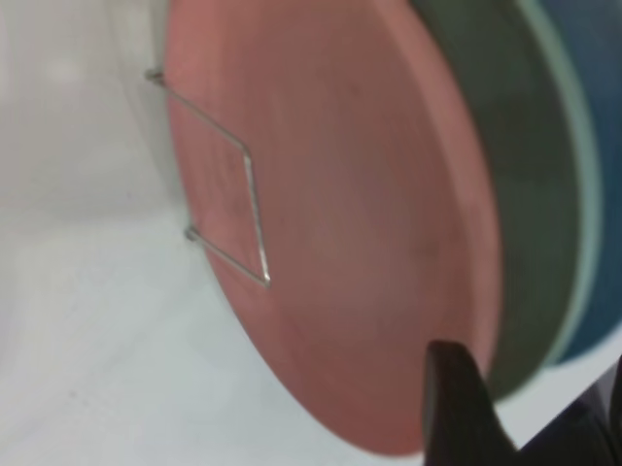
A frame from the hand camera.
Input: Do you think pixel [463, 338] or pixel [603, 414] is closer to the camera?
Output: Pixel [463, 338]
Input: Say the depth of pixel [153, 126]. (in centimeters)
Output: 29.6 centimeters
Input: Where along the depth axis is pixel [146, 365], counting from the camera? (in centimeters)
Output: 33.9 centimeters
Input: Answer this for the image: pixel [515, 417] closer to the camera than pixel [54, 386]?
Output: Nope
